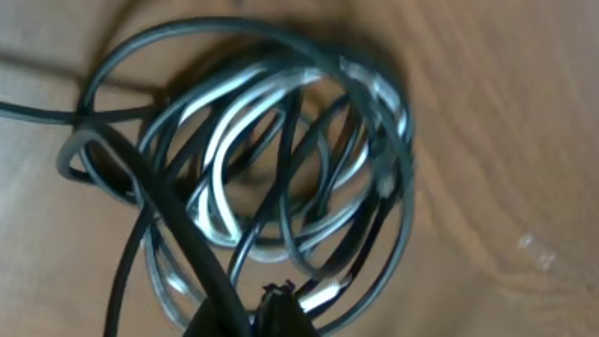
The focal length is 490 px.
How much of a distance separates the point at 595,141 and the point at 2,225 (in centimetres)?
38.1

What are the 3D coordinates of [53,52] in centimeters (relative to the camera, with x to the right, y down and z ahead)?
(-8.2, -3.9, 15.6)

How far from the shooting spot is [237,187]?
227 mm

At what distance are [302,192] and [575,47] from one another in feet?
0.590

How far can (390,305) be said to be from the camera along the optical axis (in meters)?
0.375

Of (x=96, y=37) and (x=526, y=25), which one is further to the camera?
(x=526, y=25)

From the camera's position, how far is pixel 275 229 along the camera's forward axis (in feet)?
0.824

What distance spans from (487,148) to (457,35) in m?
0.094

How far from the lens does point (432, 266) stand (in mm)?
370

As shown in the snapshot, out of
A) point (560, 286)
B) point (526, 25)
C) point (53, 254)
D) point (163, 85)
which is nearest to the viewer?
point (163, 85)

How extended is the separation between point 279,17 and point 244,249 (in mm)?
104

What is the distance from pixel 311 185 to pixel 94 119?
113mm

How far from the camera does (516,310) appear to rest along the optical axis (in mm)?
505

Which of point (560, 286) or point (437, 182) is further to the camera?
point (560, 286)

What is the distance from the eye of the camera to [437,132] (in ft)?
0.917

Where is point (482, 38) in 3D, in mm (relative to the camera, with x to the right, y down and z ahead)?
(90, -65, 252)

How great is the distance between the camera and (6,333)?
0.713 feet

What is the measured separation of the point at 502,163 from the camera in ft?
1.084

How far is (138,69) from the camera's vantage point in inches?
6.85

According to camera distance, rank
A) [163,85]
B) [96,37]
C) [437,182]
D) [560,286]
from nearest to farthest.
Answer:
[96,37], [163,85], [437,182], [560,286]

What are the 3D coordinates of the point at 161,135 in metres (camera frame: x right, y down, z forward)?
(-0.054, -0.013, 0.188)

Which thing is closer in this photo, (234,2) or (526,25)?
(234,2)

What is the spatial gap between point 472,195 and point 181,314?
0.660ft
